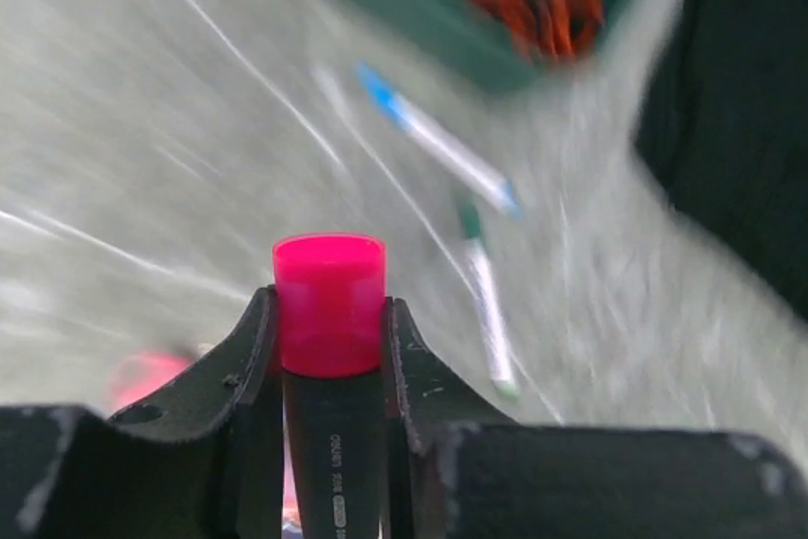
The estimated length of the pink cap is three centimetres.
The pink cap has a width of two centimetres.
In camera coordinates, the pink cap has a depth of thirteen centimetres.
